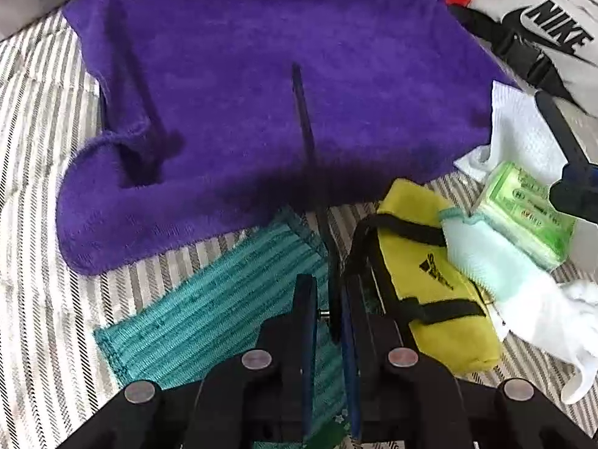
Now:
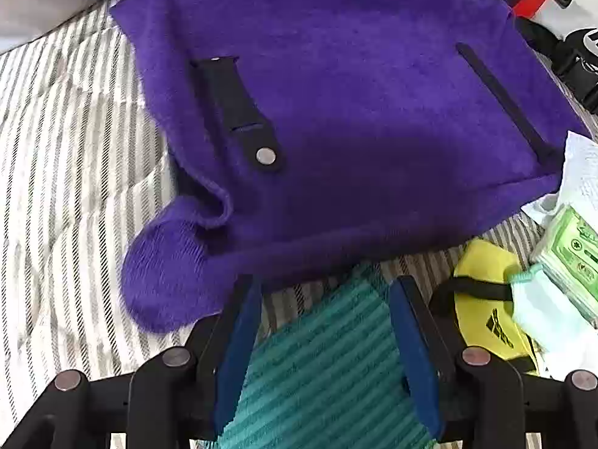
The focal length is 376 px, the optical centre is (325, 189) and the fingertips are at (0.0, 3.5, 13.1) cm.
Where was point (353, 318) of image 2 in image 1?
[272, 257]
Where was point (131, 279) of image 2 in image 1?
[62, 216]
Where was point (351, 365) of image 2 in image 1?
[270, 302]
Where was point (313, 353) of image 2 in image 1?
[230, 290]
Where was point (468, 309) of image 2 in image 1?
[395, 247]
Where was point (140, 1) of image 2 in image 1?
[88, 0]
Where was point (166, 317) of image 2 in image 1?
[95, 260]
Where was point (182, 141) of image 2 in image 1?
[113, 96]
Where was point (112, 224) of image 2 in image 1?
[54, 187]
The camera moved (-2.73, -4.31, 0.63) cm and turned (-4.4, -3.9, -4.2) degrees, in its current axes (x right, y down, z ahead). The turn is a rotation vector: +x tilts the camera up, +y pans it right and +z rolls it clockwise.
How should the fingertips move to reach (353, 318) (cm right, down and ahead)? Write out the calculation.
In image 1: (272, 257)
Lens distortion: small
Without the rotation = (272, 257) rotated by (4.4, 3.9, 4.2) degrees = (295, 224)
Shift in y = 224 - 318 = -94 px
Pixels from centre = 224 - 189 = 35 px
Depth = (focal length * move down - pixels from centre * move ahead) / shift = (376 * (-4.31) - 35 * 0.63) / (-94) = (-1620.56 - 22.05) / (-94) = -1642.61 / (-94) = 17.5 cm
Right of the camera ~ 1.4 cm
Down from the camera ~ 6.2 cm
From the fingertips = (right, down, depth) - fingertips = (1.4, 6.2, 17.5) - (0.0, 3.5, 13.1) = (1.4, 2.7, 4.4) cm
Between the fingers? no
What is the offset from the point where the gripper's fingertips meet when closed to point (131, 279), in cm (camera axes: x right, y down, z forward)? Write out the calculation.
In image 1: (62, 216)
Lens distortion: too large to triangulate
Estimated depth ~ 13.8 cm
Right of the camera ~ -8.1 cm
Down from the camera ~ 3.7 cm
From the fingertips = (right, down, depth) - fingertips = (-8.1, 3.7, 13.8) - (0.0, 3.5, 13.1) = (-8.1, 0.2, 0.7) cm
Between the fingers? no
